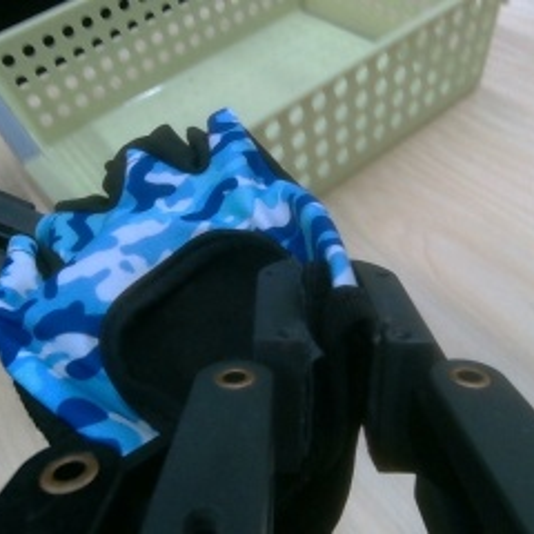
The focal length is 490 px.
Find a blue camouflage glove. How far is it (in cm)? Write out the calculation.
Pixel: (221, 199)
Edges: (20, 383), (285, 181)
Apparent size = sqrt((285 - 20)^2 + (383 - 181)^2) = 333 px
Physical size ≈ 6.8 cm
Distance from the camera = focal length * physical size / apparent size = 490 * 6.8 / 333 = 10.0 cm
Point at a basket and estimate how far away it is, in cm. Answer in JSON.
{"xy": [172, 70], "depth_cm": 40.1}
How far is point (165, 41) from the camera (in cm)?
38.3
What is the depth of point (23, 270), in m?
0.097
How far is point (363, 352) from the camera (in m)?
0.079
